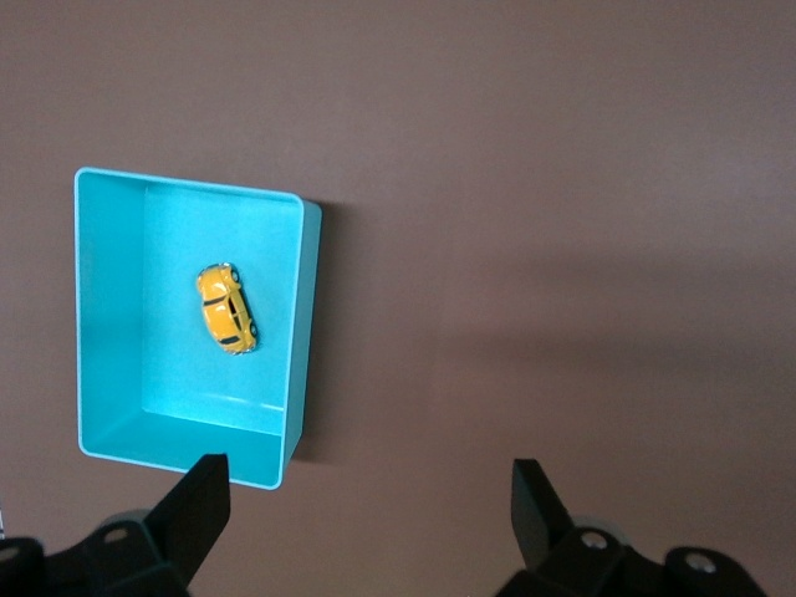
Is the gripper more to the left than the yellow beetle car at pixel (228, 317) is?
nope
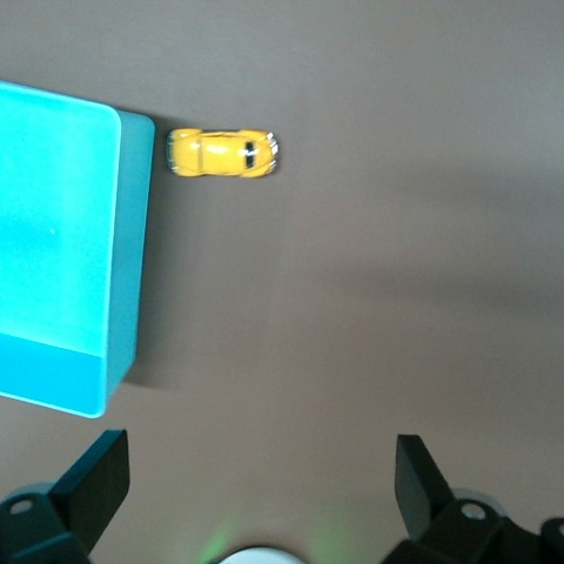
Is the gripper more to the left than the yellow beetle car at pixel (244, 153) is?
nope
